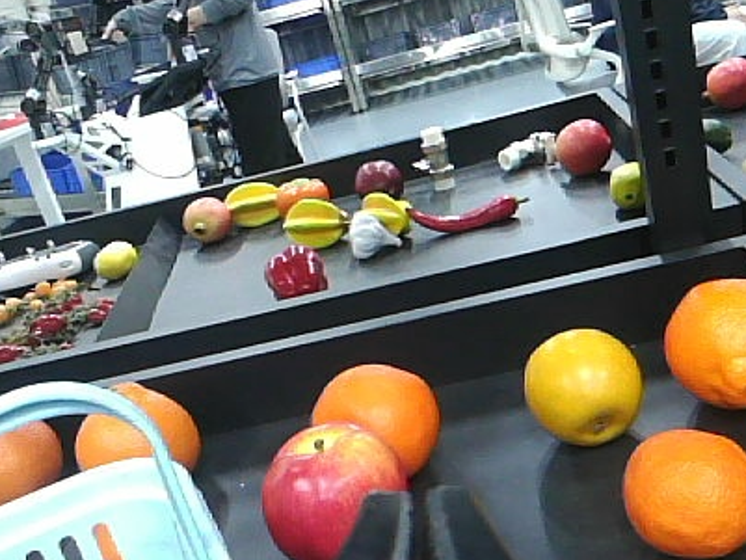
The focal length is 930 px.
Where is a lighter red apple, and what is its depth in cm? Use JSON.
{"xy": [330, 464], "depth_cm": 58.9}
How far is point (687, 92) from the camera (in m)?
0.776
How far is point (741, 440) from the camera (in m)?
0.639
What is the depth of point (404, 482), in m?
0.606
